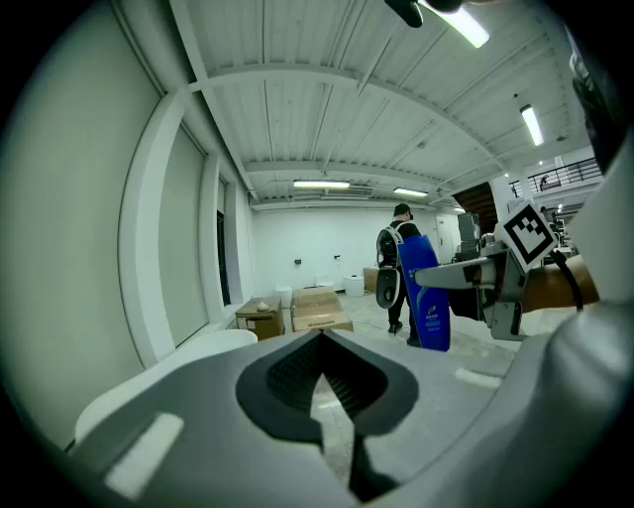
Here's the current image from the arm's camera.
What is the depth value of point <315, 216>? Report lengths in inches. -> The depth is 155.9 in.
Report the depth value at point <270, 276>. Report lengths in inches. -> Point <270, 276> sits about 143.8 in away.
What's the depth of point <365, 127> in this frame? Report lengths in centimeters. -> Roughly 169.0 cm from the viewpoint.
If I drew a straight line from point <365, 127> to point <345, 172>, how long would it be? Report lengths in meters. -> Somewhere around 0.887 m.
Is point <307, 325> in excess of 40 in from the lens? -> yes
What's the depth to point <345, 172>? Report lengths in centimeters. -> Its depth is about 251.2 cm.
